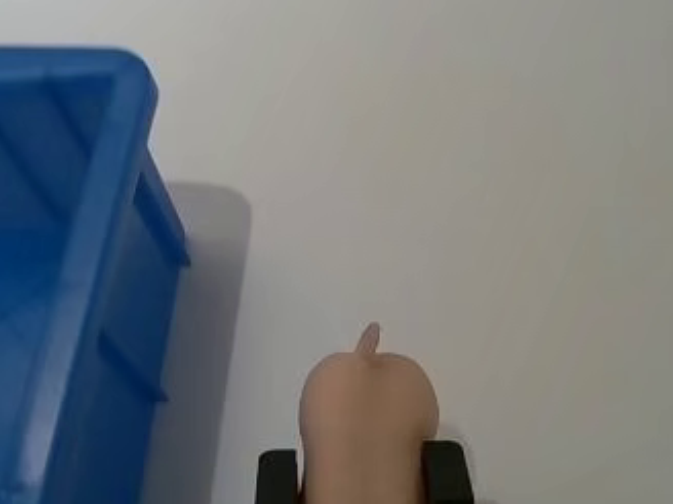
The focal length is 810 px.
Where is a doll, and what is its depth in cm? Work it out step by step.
Location: (370, 464)
Opposite edges: (305, 483), (422, 481)
Span in pixels = √((422 - 305)² + (483 - 481)²) = 117 px
Actual span ≈ 2.3 cm
Depth = focal length · actual span / span in pixels = 810 · 2.3 / 117 = 15.9 cm
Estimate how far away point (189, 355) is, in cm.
24.9
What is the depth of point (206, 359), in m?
0.25
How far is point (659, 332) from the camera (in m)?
0.24
